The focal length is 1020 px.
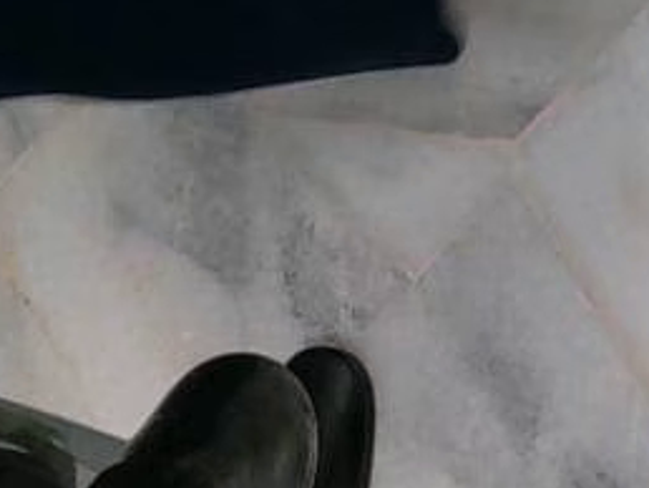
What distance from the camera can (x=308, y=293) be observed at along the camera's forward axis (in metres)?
0.63

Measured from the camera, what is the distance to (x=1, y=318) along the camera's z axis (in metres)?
0.69

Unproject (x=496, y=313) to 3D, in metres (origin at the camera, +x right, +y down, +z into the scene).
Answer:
(0.103, 0.042, 0.594)

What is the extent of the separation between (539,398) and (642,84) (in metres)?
0.20

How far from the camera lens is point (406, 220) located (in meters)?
0.61

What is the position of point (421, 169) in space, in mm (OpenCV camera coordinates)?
(60, -44, 615)

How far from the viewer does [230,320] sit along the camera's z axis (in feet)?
2.11

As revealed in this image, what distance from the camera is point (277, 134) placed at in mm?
644

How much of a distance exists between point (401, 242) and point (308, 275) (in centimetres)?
6.2

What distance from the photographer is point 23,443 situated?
387mm

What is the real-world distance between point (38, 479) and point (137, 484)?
0.31 metres

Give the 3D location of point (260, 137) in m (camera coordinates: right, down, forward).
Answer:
(-0.038, -0.065, 0.647)

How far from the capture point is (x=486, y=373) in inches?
23.35

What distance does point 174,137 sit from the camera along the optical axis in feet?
2.18

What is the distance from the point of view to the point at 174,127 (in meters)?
0.67
